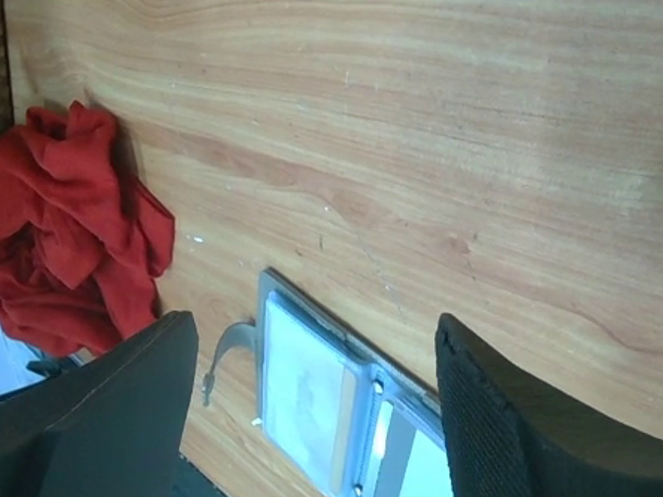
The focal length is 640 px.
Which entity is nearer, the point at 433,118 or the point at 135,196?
the point at 433,118

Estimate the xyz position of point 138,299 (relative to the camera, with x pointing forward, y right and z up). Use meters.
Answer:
(0.423, -0.127, -0.033)

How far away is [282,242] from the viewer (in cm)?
28.8

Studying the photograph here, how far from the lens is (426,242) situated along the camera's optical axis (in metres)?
0.22

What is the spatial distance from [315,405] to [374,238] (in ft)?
0.32

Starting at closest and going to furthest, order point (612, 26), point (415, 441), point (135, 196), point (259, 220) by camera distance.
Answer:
point (612, 26) → point (415, 441) → point (259, 220) → point (135, 196)

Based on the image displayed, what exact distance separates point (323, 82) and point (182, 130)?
11.1cm

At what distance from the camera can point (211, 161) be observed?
30.9 cm

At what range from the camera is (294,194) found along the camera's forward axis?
26.8 centimetres

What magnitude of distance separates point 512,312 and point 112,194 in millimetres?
248

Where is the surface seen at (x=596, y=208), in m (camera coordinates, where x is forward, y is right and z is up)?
(0.170, 0.071, 0.011)

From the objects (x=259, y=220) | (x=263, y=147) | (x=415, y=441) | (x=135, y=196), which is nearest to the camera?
(x=415, y=441)

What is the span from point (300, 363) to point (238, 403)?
11.3cm

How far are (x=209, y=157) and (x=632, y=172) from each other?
20.2 centimetres

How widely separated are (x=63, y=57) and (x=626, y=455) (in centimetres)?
40.7

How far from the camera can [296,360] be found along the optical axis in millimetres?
293

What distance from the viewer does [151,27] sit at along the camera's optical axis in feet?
1.00

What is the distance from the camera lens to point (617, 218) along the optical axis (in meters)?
0.17

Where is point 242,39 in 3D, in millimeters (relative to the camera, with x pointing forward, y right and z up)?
(256, -36, 84)

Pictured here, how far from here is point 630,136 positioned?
15.7 centimetres

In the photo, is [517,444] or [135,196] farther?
[135,196]

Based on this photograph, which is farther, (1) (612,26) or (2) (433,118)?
(2) (433,118)

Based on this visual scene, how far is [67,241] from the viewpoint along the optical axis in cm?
41.2
